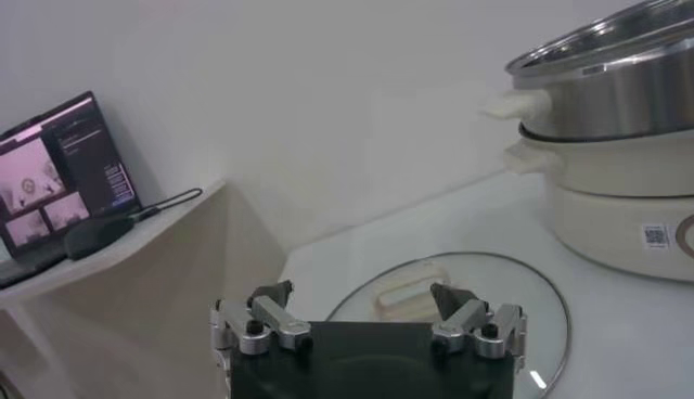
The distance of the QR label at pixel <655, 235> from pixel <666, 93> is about five inches.
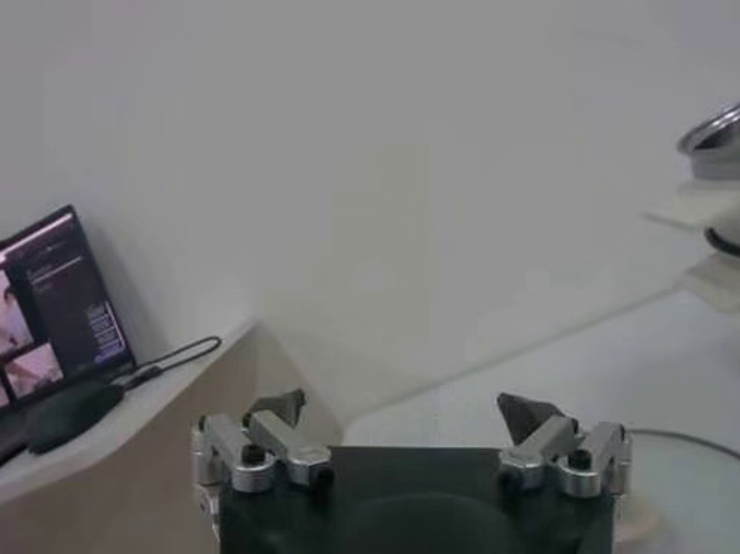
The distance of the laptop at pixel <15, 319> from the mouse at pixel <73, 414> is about sixteen inches.
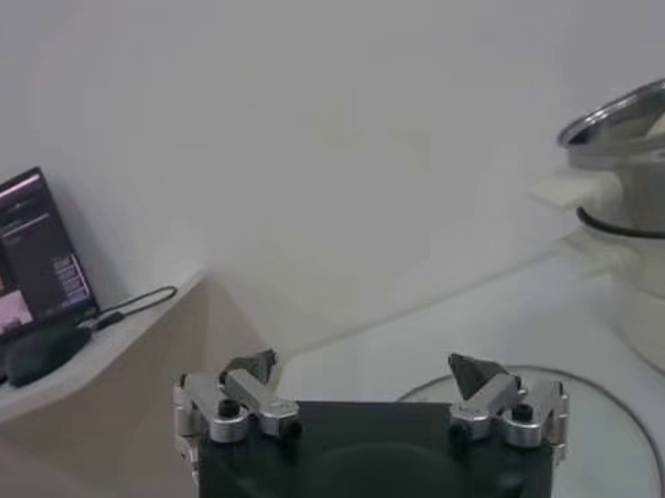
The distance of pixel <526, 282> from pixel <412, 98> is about twelve inches.
